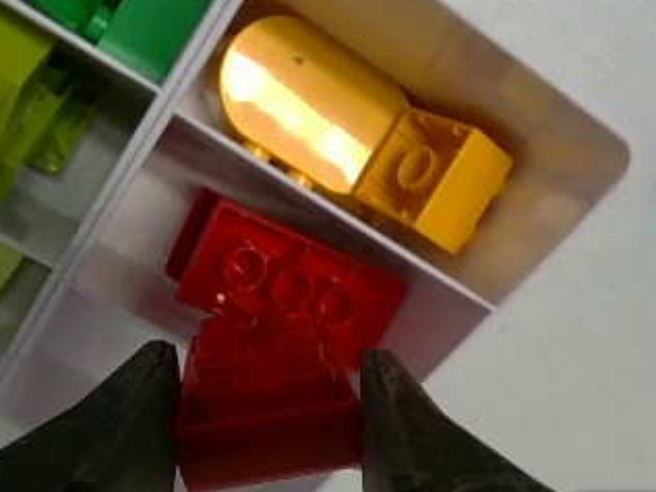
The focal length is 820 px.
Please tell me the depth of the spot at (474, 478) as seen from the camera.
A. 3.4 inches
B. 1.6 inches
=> A
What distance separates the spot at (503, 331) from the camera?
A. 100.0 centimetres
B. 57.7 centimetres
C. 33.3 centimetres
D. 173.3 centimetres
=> C
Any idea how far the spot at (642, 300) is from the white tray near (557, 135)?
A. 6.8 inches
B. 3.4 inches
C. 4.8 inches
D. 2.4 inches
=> A
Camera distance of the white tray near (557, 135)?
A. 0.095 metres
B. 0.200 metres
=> B
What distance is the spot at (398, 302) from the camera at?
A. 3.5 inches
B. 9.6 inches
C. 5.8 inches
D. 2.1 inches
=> B
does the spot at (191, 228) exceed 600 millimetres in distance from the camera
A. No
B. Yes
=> A
